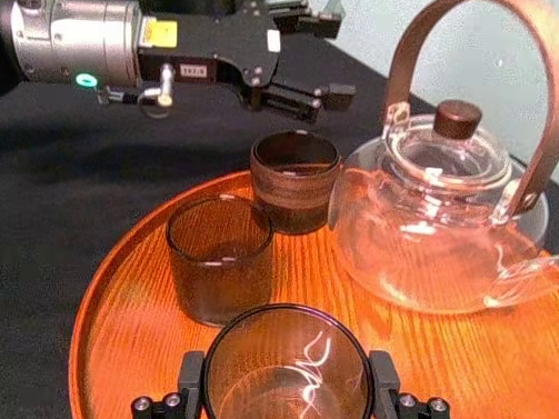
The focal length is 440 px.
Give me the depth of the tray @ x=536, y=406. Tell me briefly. The depth of the tray @ x=536, y=406 is 24.1 centimeters.
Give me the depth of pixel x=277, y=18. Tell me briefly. The depth of pixel x=277, y=18 is 34.3 centimeters.
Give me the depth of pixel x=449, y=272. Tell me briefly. The depth of pixel x=449, y=272 is 26.3 centimeters.
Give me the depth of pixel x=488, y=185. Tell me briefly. The depth of pixel x=488, y=185 is 25.6 centimeters.
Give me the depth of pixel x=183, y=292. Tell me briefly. The depth of pixel x=183, y=292 is 26.9 centimeters.
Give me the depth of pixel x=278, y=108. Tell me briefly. The depth of pixel x=278, y=108 is 30.9 centimeters.
